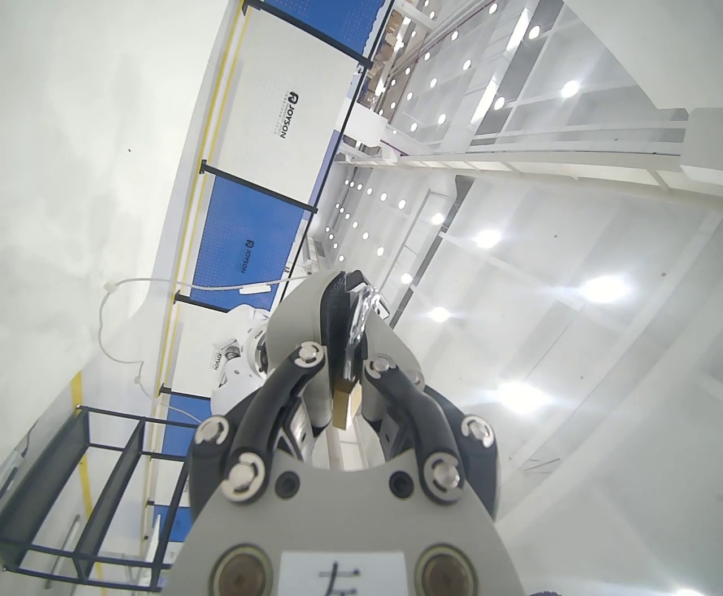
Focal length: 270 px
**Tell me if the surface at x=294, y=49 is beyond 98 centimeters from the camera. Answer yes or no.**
yes

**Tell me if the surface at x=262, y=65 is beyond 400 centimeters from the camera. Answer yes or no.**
no

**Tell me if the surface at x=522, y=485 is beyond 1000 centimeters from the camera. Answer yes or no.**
no

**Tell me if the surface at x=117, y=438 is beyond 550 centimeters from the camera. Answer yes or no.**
no

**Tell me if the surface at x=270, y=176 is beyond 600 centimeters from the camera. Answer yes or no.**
no

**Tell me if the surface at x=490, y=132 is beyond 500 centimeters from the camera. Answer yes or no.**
yes

